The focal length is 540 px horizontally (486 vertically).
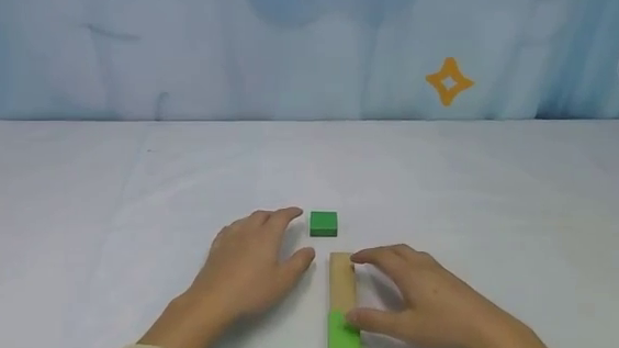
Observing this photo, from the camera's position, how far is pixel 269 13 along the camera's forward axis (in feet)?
2.127

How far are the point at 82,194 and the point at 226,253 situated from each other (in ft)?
0.739

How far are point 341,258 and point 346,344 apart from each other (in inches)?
4.08

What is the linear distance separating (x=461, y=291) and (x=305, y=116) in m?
0.399

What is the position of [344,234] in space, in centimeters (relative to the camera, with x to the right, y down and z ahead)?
(4.0, 7.4, 60.9)

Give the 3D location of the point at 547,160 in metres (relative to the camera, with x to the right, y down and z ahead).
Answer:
(0.324, -0.020, 0.706)

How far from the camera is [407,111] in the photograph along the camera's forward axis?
0.773 metres

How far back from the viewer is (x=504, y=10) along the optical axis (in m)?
0.653

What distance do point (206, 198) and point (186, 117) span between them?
0.193 m

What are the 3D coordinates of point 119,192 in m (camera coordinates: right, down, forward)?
(-0.216, 0.022, 0.649)

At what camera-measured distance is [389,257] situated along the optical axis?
0.498 metres

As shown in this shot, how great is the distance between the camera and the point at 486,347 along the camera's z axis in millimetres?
407

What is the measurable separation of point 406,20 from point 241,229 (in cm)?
34.9

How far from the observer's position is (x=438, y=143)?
73.5 centimetres

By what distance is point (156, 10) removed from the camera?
647 mm

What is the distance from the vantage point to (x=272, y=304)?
1.643 feet

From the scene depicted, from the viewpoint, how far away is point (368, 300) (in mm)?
536
